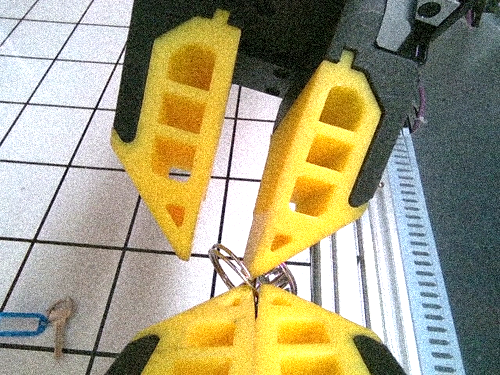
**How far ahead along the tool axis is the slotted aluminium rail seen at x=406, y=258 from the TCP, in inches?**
7.7

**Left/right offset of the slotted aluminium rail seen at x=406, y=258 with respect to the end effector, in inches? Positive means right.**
+6.6

